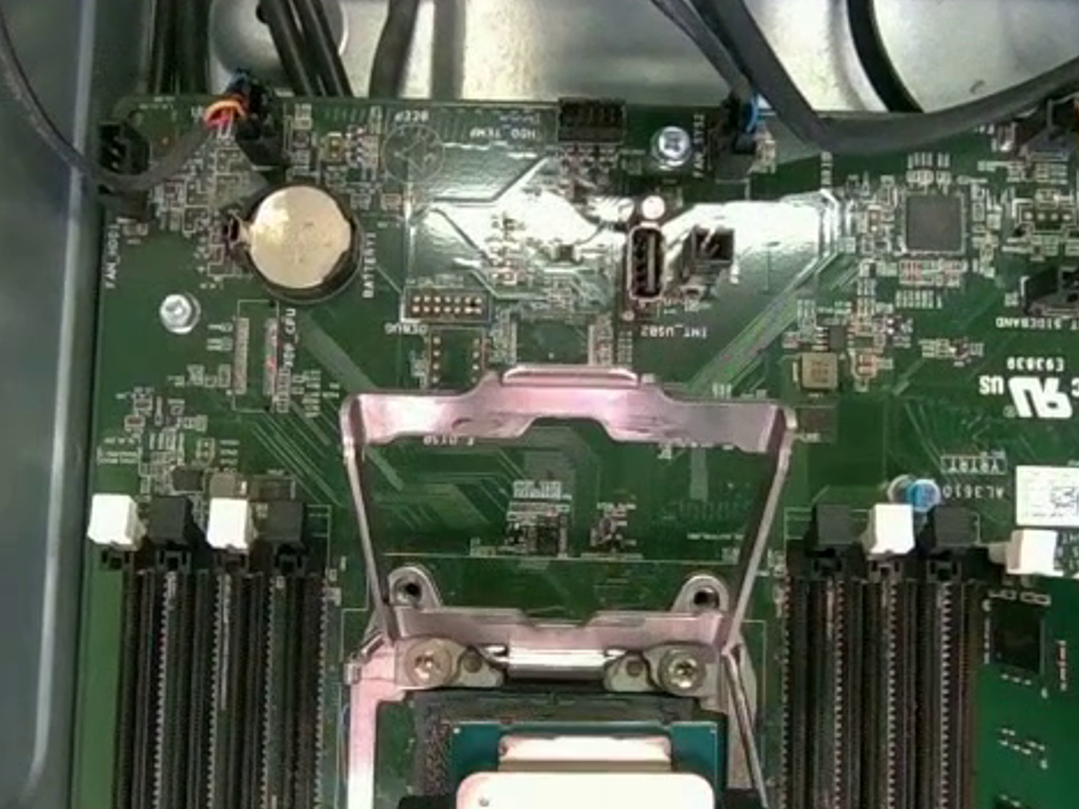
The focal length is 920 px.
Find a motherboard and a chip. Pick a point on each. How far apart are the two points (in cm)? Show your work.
Motherboard: at (1004, 621), depth ≈ 15.9 cm
Chip: at (932, 215), depth ≈ 17.8 cm
Gap across the image ≈ 7.6 cm
Depth gap = 17.8 - 15.9 = 1.9 cm
Distance = sqrt(gap across the image^2 + depth gap^2) = sqrt(7.6^2 + 1.9^2) = 7.8 cm
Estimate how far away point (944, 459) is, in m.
0.175
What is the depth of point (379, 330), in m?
0.177
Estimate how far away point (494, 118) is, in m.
0.179
